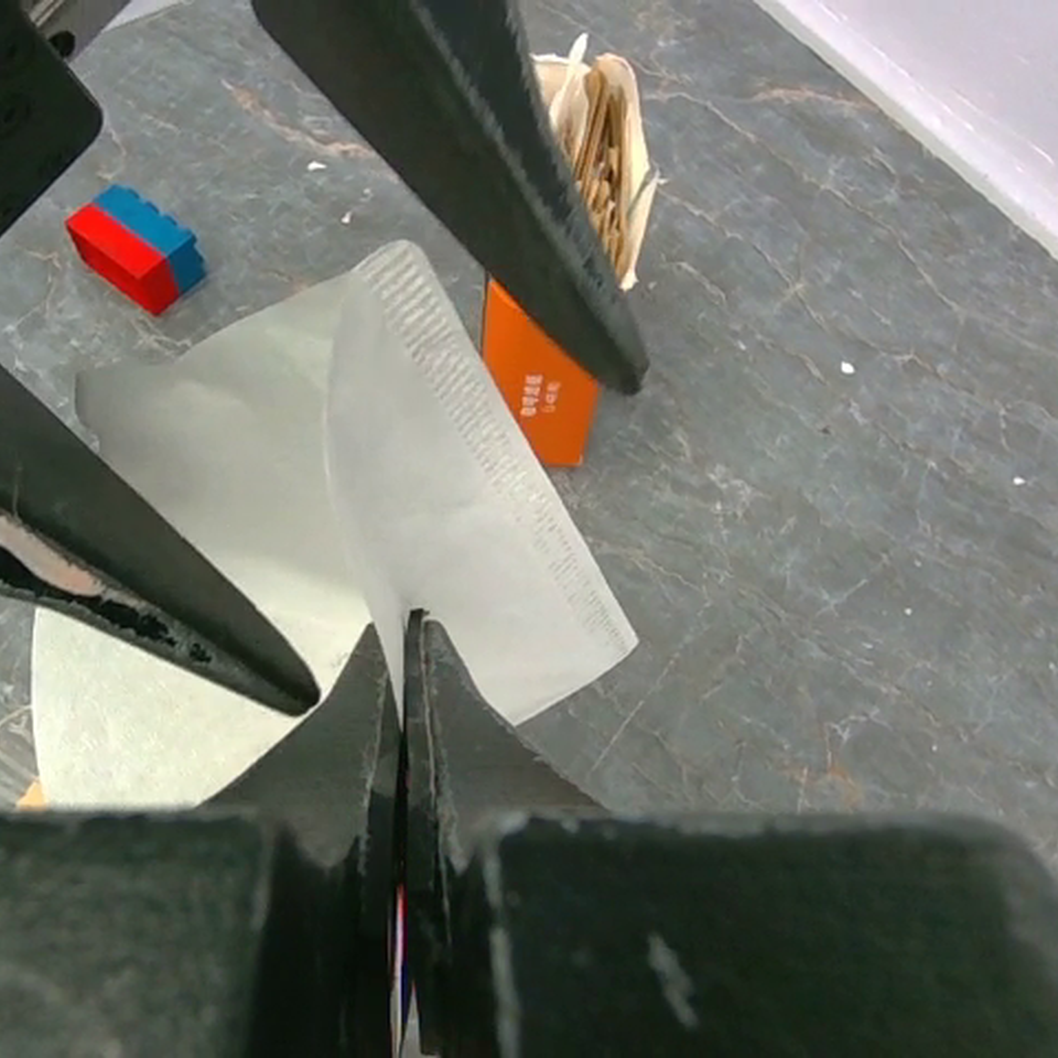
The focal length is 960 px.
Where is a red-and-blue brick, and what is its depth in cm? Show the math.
Pixel: (137, 247)
Endpoints: (84, 206), (191, 288)
Apparent size = √((191 - 84)² + (288 - 206)²) = 135 px
Actual size ≈ 7.1 cm
Distance = focal length · actual size / apparent size = 960 · 7.1 / 135 = 50.5 cm
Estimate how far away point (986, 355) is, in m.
0.497
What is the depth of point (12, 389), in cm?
12.3
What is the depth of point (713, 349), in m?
0.504
